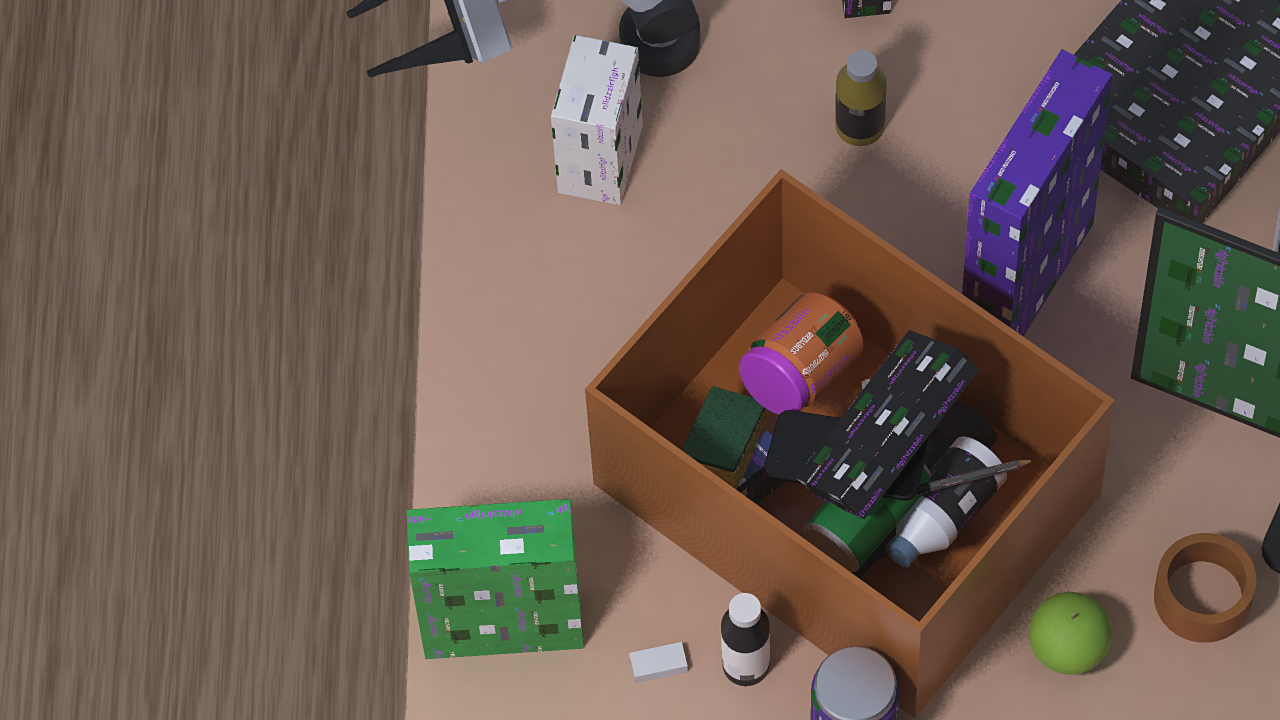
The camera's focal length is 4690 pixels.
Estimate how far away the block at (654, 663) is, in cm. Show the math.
True size ≈ 5.1 cm
Edge pixels: (632, 668), (684, 657)
Size in the image = √((684 - 632)² + (668 - 657)²) = 53 px
Distance = focal length × true size / size in the image = 4690 × 5.1 / 53 = 451.3 cm
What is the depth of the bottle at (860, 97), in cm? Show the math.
True size ≈ 4.9 cm
Edge pixels: (836, 97), (885, 98)
Size in the image = √((885 - 836)² + (98 - 97)²) = 49 px
Distance = focal length × true size / size in the image = 4690 × 4.9 / 49 = 469.0 cm
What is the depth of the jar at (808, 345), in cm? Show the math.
True size ≈ 12.4 cm
Edge pixels: (755, 399), (846, 309)
Size in the image = √((846 - 755)² + (399 - 309)²) = 128 px
Distance = focal length × true size / size in the image = 4690 × 12.4 / 128 = 454.3 cm
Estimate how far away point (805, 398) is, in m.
4.51
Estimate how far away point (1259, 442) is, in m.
4.63
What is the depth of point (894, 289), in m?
4.55
